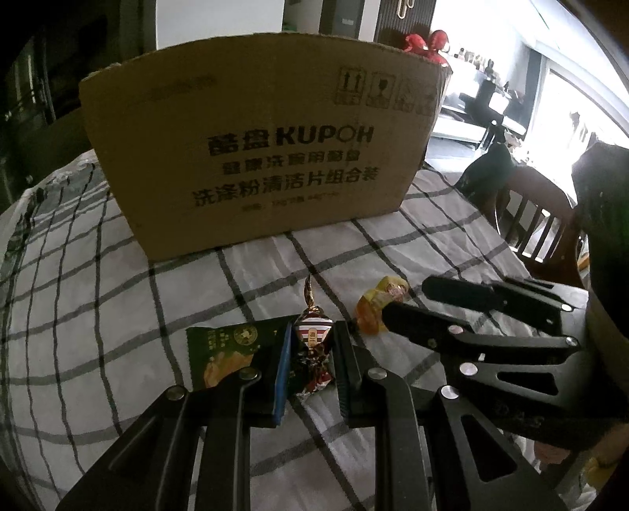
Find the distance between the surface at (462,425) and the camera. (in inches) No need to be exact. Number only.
2
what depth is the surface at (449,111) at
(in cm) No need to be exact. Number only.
212
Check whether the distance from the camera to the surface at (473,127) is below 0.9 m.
no
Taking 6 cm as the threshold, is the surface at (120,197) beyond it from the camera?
yes
